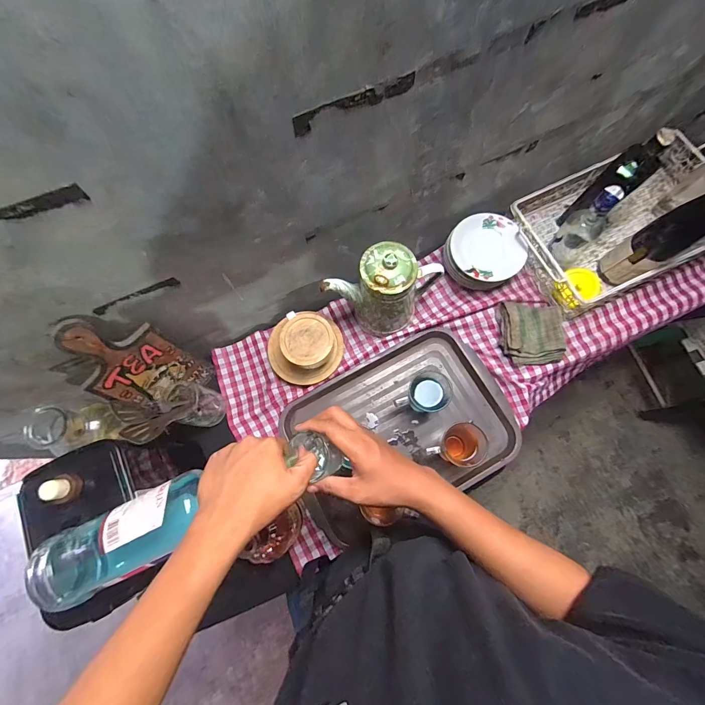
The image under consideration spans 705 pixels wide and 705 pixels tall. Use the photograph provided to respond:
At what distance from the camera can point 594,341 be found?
70.5 cm

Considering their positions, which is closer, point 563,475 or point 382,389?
point 382,389

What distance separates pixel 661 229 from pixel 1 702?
2415mm

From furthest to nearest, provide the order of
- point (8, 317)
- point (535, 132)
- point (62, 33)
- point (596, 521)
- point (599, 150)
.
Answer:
point (596, 521)
point (599, 150)
point (535, 132)
point (8, 317)
point (62, 33)

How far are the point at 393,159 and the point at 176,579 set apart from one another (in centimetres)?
54.3

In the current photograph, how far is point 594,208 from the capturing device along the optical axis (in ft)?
1.888

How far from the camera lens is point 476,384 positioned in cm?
71.1

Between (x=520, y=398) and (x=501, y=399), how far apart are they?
38 mm

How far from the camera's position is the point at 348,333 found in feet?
2.477

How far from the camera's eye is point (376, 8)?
0.308 meters

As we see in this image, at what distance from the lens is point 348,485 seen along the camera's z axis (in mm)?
376

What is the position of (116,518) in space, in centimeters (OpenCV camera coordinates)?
(-24.6, 17.3, 35.7)

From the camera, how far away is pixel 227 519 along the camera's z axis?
1.025 feet

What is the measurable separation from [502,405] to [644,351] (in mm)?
1076

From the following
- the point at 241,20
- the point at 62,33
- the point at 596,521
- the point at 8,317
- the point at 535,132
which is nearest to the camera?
the point at 62,33

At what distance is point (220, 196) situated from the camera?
415 mm

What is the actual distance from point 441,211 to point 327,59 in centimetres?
38.9

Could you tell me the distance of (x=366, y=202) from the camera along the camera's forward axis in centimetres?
54.6

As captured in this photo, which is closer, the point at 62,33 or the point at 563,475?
the point at 62,33

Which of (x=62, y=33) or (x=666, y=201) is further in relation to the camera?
(x=666, y=201)

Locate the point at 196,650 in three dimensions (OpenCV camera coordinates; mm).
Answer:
(-552, 1054, 1216)

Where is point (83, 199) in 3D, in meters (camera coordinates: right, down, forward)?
(-0.273, -0.155, 0.349)

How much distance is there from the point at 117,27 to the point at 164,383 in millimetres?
530
